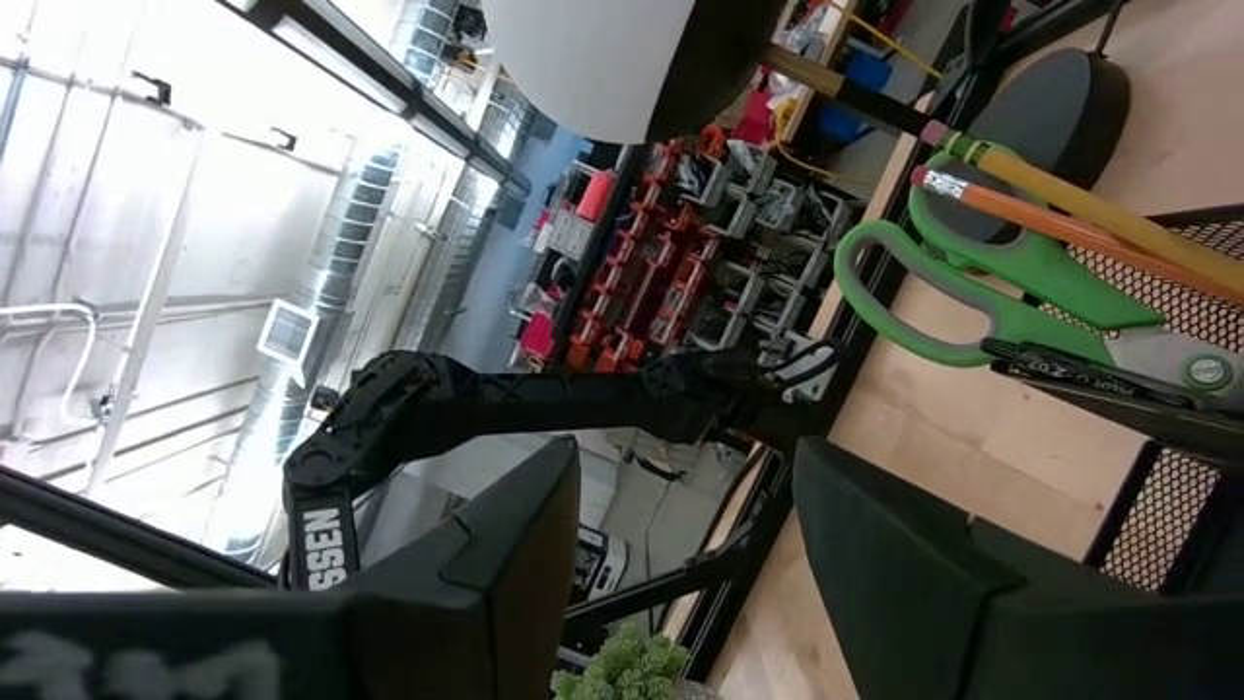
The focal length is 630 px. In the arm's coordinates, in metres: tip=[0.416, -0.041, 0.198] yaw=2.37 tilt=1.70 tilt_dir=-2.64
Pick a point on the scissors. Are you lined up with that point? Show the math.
Scissors: pixel (1155, 352)
Going straight down, the gripper lands: right of the image
Gap right in the image ≈ 0.073 m (as if seen from straight overhead; perspective puts the point's pixel left of the landing spot)
Gap up in the image ≈ 0.075 m
Image right, in the arm's axes = (cos(yaw), sin(yaw)) = (cos(2.37), sin(2.37)) = (-0.717, 0.697)
Image up, in the arm's axes = (-sin(yaw), cos(yaw)) = (-0.697, -0.717)
Move = gap right × image right + gap up × image up = 0.073 × (-0.717, 0.697) + 0.075 × (-0.697, -0.717) = (-0.105, -0.003) m
Goal = tip + move = (0.416, -0.041) + (-0.105, -0.003) = (0.311, -0.044) m
Length of the move = √((-0.105)² + (-0.003)²) = 0.105 m
Lined up (within 0.02 m)? 0.105 ≥ 0.02, so no
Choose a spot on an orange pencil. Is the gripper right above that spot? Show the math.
Orange pencil: pixel (1035, 216)
Going straight down, the gripper lands: right of the image
Gap right in the image ≈ 0.102 m (as if seen from straight overhead; perspective puts the point's pixel left of the landing spot)
Gap up in the image ≈ 0.093 m
Image right, in the arm's axes = (cos(yaw), sin(yaw)) = (cos(2.37), sin(2.37)) = (-0.717, 0.697)
Image up, in the arm's axes = (-sin(yaw), cos(yaw)) = (-0.697, -0.717)
Move = gap right × image right + gap up × image up = 0.102 × (-0.717, 0.697) + 0.093 × (-0.697, -0.717) = (-0.138, 0.004) m
Goal = tip + move = (0.416, -0.041) + (-0.138, 0.004) = (0.278, -0.037) m
Length of the move = √((-0.138)² + 0.004²) = 0.138 m
Lined up (within 0.02 m)? 0.138 ≥ 0.02, so no
